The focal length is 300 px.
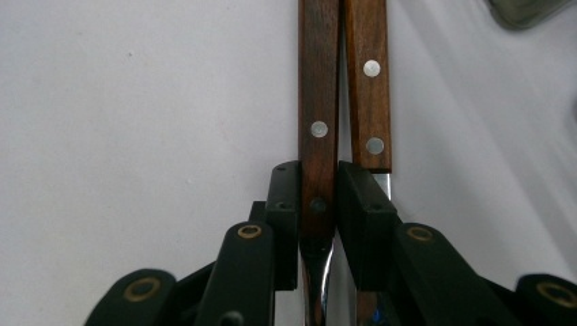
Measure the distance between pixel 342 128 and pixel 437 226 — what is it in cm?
4.9

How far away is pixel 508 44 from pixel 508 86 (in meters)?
0.017

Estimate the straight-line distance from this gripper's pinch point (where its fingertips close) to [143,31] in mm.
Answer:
86

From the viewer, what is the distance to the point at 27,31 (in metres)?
0.113

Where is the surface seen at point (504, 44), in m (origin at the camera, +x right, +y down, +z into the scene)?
(0.083, -0.046, 0.113)

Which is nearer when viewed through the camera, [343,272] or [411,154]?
[343,272]

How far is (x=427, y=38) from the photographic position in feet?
0.370

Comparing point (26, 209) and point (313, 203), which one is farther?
point (26, 209)

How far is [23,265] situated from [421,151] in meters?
0.150

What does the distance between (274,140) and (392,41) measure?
0.059 m

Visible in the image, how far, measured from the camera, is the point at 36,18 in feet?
0.373

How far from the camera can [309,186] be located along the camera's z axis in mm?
86

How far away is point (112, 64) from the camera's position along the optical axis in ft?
0.368

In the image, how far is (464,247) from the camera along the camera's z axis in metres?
0.106

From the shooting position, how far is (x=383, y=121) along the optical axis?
0.101 meters

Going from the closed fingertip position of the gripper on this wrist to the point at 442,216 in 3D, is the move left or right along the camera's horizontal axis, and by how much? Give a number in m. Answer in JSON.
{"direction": "right", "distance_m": 0.047}

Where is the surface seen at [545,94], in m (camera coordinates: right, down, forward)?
(0.097, -0.026, 0.111)

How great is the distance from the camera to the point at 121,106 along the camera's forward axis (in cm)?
11.1

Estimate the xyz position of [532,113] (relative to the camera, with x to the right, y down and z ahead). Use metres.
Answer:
(0.092, -0.019, 0.110)

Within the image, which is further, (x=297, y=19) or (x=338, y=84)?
(x=297, y=19)

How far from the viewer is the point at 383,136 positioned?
0.100 m

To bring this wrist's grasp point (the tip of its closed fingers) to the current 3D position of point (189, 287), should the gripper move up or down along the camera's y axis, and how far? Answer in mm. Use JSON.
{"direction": "down", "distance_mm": 20}

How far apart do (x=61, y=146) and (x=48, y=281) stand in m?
0.049

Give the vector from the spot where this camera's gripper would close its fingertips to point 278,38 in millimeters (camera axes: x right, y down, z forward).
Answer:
(-13, -54, 0)
